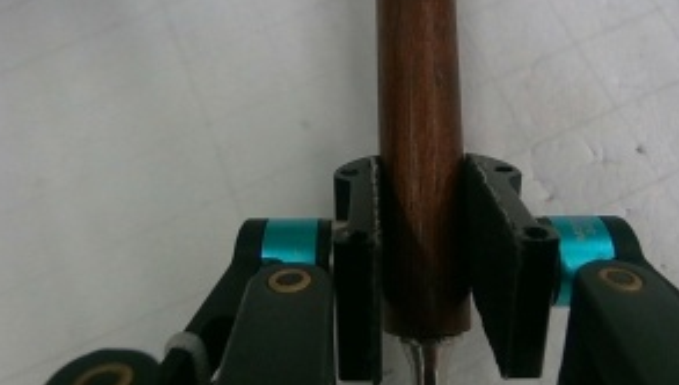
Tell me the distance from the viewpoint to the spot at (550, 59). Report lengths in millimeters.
124

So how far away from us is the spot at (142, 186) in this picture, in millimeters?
131

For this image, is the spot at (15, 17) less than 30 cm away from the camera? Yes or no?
Yes.

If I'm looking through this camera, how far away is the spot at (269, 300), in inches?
2.4

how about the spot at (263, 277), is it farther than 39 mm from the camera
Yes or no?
Yes.

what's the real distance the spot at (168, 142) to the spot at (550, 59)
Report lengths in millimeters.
100

